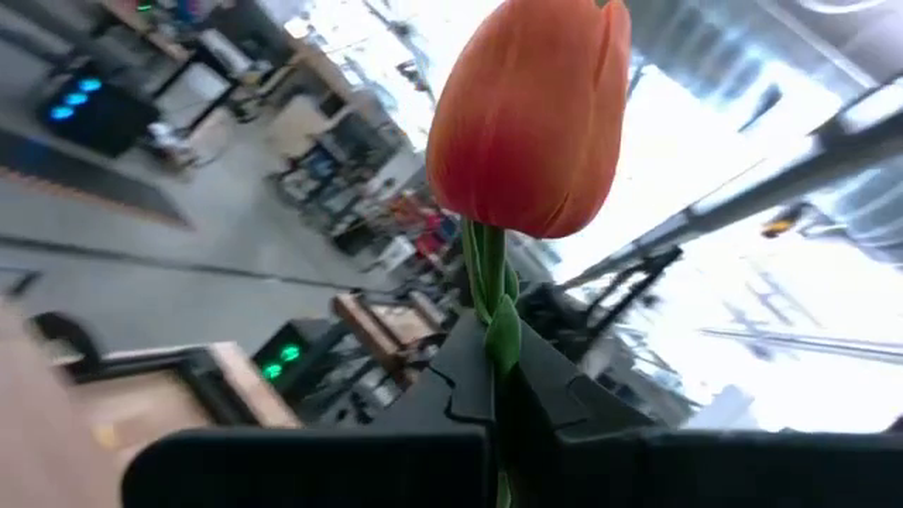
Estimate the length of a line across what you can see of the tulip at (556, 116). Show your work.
True span ≈ 3.3 cm
Endpoints: (439, 100), (621, 125)
Span in pixels = √((621 - 439)² + (125 - 100)²) = 184 px
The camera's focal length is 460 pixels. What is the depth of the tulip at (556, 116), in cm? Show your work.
Distance = focal length · true span / span in pixels = 460 · 3.3 / 184 = 8.2 cm
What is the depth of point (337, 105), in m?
5.701
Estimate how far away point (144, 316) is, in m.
2.256
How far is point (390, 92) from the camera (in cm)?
546.4
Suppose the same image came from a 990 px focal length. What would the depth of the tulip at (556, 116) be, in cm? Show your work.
Distance = focal length · true span / span in pixels = 990 · 3.3 / 184 = 17.8 cm
